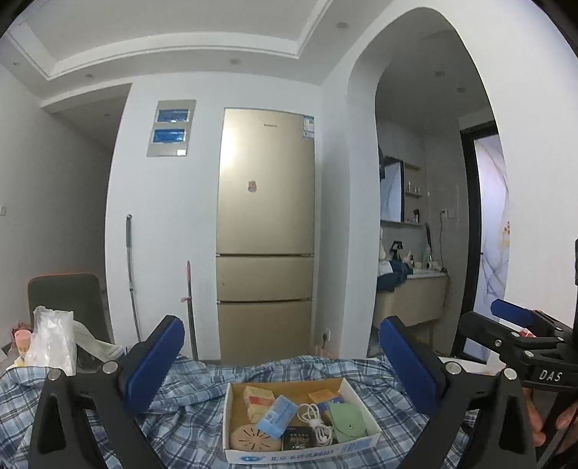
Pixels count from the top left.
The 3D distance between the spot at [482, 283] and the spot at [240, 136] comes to 217 cm.
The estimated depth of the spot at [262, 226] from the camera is 122 cm.
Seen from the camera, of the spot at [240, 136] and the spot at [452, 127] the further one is the spot at [452, 127].
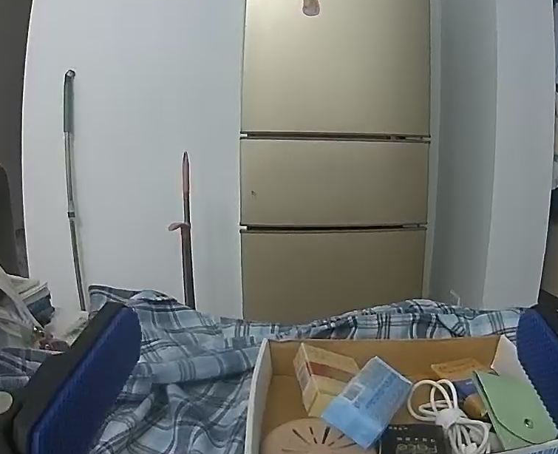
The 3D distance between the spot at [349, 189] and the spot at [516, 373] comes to 89 cm.
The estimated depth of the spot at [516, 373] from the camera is 37 cm.
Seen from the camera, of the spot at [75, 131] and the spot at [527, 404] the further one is the spot at [75, 131].
